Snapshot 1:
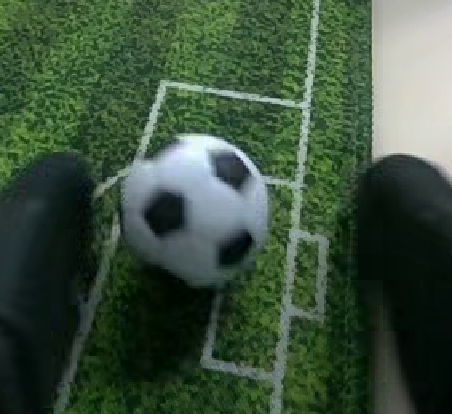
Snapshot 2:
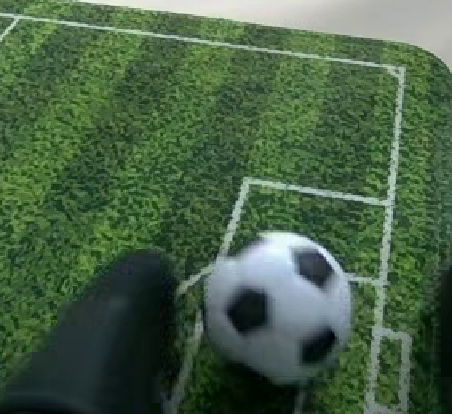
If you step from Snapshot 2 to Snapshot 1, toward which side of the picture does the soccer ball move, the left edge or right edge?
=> left edge
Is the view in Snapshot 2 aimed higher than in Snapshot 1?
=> yes
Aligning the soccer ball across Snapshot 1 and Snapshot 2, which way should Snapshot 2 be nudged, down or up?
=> up
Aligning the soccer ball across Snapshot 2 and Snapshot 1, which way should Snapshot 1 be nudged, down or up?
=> down
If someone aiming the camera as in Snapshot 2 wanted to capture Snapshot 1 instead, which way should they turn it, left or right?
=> right
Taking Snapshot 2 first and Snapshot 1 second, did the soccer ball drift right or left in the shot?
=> left
